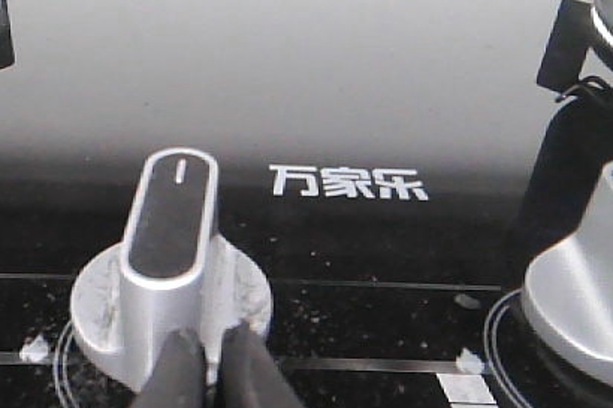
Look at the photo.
- What forward distance along the gripper's axis separates the fingertips from the silver stove knob at (x=171, y=265) in cm? Tell me briefly.
- Something like 1.8 cm.
- quick one: wrist camera frame, up or down for the fingers to point at the silver stove knob at (x=171, y=265)
Tell me briefly.
- Move the hand up.
- Which side of the fingers is the silver stove knob at (x=171, y=265) on, and how far over in cm? Tell me briefly.
- Roughly 0.7 cm left for the silver stove knob at (x=171, y=265).
